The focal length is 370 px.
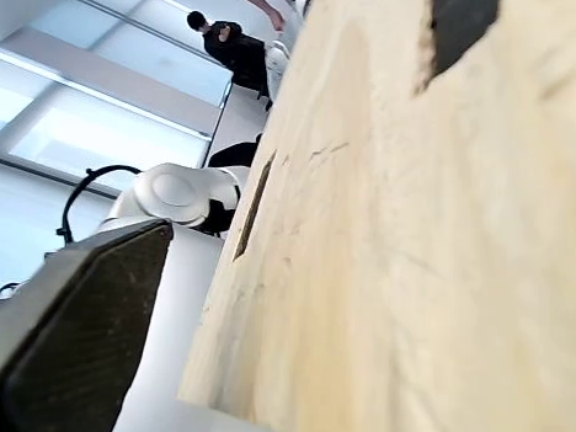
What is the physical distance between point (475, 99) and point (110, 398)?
9.0 cm

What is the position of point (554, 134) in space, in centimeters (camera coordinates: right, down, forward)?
(3.9, -1.2, 5.4)

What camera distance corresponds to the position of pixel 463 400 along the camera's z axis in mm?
53

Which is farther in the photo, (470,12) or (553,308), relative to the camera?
(470,12)

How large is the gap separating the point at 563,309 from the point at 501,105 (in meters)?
0.037

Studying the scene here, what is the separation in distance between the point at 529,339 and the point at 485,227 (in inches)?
0.71

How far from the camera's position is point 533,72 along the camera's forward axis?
61 mm

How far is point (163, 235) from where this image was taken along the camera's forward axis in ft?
0.307

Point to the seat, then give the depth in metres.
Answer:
(468, 202), 0.064 metres

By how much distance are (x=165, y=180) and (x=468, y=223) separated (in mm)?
324

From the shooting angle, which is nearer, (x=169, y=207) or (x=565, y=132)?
(x=565, y=132)

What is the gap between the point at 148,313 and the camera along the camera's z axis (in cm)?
8.6

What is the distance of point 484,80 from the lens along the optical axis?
0.071 meters

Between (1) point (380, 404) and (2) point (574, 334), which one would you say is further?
(1) point (380, 404)

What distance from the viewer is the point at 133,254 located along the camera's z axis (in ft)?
0.261

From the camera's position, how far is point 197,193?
0.362m

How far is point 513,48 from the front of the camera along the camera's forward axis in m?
0.067

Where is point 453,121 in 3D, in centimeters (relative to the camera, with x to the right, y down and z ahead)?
(3.3, -1.9, 7.5)
